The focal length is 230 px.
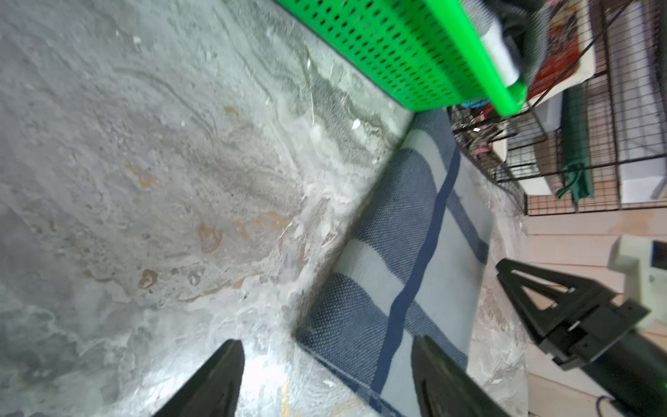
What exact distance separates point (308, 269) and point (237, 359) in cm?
9.3

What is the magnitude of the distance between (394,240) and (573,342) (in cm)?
18.5

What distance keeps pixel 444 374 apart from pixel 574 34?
0.458m

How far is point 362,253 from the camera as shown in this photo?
18.8cm

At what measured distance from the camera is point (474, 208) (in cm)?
33.0

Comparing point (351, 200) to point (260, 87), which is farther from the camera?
point (351, 200)

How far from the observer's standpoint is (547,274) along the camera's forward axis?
247 millimetres

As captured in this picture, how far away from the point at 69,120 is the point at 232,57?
3.56 inches

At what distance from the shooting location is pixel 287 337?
0.162m

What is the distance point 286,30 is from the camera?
0.178 metres

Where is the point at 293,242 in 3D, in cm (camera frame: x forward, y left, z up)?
(17.0, 2.6, -2.1)

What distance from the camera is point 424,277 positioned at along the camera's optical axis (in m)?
0.240

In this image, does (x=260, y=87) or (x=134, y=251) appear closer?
(x=134, y=251)

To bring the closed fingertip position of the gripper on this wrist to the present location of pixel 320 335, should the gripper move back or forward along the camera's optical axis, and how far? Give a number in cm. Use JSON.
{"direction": "forward", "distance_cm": 6.1}

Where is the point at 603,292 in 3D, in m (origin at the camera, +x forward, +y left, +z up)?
(0.212, -0.251, -0.068)

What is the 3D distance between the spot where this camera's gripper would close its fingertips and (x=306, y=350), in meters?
0.087

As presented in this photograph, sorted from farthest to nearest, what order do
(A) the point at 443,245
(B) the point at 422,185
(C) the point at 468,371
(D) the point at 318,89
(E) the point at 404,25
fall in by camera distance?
(C) the point at 468,371, (A) the point at 443,245, (B) the point at 422,185, (D) the point at 318,89, (E) the point at 404,25

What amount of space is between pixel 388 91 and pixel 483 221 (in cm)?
24.0

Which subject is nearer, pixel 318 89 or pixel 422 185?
pixel 318 89

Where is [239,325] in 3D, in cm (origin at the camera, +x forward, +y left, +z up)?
(14.4, 5.5, -6.5)

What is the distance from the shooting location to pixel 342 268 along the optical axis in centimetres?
18.2

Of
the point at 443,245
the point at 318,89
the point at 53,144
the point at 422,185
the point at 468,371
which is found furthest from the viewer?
the point at 468,371

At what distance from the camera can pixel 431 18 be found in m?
0.148

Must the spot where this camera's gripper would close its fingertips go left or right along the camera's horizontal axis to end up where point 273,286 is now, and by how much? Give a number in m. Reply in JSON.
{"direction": "left", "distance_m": 0.037}

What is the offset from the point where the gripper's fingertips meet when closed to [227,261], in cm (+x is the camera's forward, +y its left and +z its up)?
(4.7, 6.1, 2.2)

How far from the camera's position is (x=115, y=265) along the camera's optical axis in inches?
4.38

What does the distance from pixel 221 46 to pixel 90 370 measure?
175 millimetres
